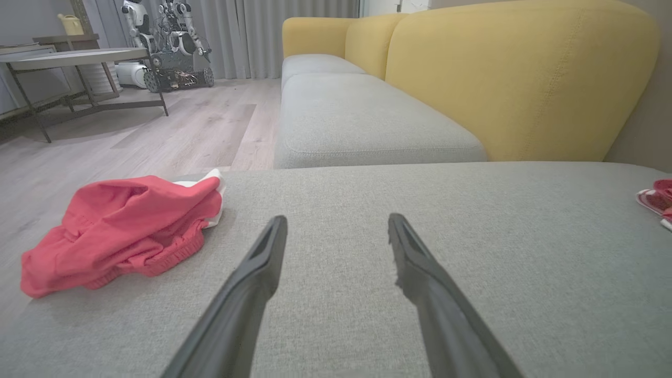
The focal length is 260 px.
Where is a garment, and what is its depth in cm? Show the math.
Pixel: (136, 219)
Endpoints: (114, 180), (128, 272)
Size in the image = sqrt((128 - 114)^2 + (272 - 180)^2) = 93 px
True size ≈ 9.0 cm
Depth = focal length * true size / size in the image = 260 * 9.0 / 93 = 25.2 cm
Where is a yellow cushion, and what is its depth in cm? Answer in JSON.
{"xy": [531, 67], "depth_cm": 59.0}
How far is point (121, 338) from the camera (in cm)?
19.9
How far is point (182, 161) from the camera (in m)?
1.292
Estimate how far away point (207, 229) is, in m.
0.307
